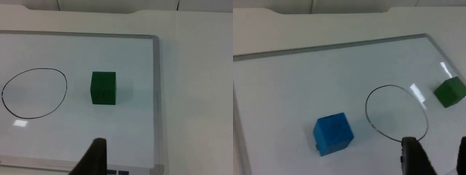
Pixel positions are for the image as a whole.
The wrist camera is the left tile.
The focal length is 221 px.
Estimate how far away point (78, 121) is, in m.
0.444
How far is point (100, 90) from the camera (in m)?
0.429
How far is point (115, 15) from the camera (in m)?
0.691
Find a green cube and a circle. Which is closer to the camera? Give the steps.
Green cube: pixel (104, 87), depth ≈ 43.0 cm
Circle: pixel (35, 93), depth ≈ 49.7 cm
Compare the depths: 43.0 < 49.7
Answer: green cube
